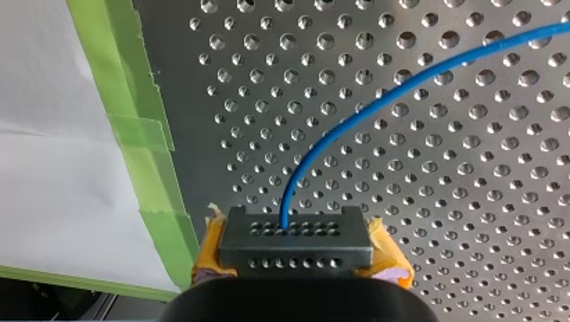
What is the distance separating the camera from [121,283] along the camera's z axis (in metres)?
0.45

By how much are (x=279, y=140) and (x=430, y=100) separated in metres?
0.09

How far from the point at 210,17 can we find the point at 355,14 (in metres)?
0.08

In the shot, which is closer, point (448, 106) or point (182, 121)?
point (448, 106)

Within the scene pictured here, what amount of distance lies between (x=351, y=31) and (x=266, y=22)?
0.145 feet

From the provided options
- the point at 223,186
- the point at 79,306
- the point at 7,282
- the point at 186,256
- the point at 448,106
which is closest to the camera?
the point at 448,106

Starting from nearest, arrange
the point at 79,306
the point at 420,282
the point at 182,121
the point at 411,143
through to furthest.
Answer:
1. the point at 411,143
2. the point at 182,121
3. the point at 420,282
4. the point at 79,306

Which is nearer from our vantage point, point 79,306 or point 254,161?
point 254,161

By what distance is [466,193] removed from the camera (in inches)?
10.41

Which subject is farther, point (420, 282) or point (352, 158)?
point (420, 282)

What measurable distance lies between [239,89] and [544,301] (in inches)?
10.81

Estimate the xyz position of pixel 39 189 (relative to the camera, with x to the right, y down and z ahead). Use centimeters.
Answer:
(-21.5, 2.5, 36.9)

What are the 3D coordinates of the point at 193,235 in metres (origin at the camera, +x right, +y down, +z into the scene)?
(-0.078, 0.063, 0.355)

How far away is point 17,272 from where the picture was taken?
1.601 ft

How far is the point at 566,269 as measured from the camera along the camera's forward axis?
28.6 centimetres

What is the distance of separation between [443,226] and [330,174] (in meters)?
0.09

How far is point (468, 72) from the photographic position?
0.703ft

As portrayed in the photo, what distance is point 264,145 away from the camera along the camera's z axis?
0.27 m

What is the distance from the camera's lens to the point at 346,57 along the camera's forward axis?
0.22 metres

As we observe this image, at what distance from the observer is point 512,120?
0.738ft

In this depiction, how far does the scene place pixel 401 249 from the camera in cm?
30.8

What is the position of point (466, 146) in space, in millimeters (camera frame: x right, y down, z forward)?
(105, -8, 241)

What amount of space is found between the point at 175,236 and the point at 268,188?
114 mm
